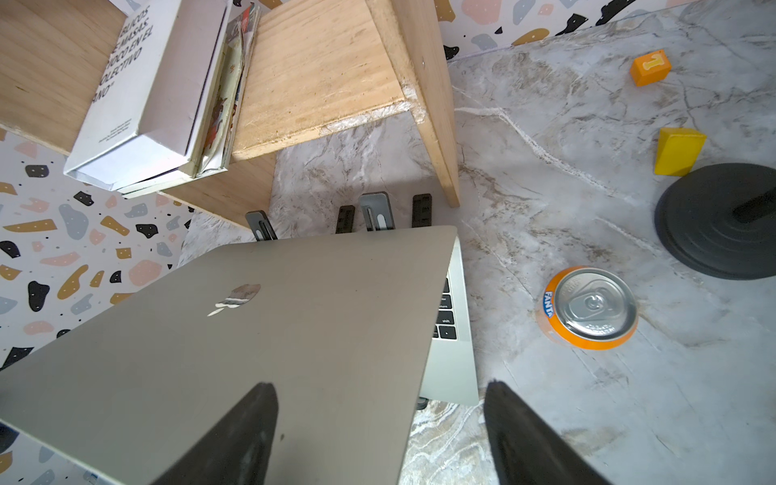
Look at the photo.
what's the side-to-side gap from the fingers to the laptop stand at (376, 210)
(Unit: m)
left 0.008

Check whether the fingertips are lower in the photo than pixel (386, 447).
no

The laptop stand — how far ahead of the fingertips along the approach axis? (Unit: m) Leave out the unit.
0.185

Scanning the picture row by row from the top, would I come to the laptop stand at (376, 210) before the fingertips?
yes

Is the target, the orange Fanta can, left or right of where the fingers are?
right

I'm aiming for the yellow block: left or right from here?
right

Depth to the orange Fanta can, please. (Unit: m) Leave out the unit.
0.217

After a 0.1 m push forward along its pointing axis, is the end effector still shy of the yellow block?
yes

